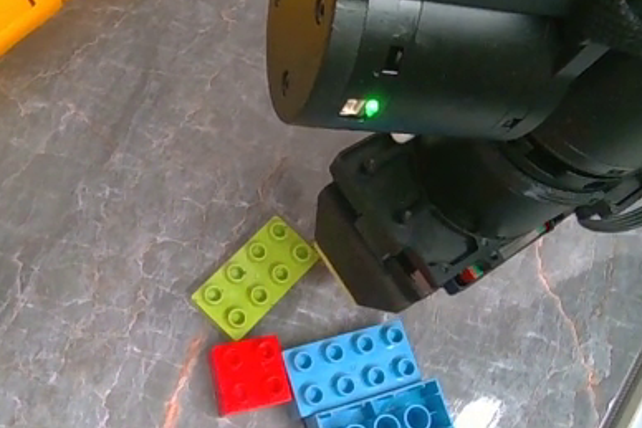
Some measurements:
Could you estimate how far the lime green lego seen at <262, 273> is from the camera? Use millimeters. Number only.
327
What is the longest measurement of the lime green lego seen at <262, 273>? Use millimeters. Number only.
63
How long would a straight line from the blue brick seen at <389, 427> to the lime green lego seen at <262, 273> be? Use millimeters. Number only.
95
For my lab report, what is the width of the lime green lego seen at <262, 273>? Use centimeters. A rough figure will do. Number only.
3
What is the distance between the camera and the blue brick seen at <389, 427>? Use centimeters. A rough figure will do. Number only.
30
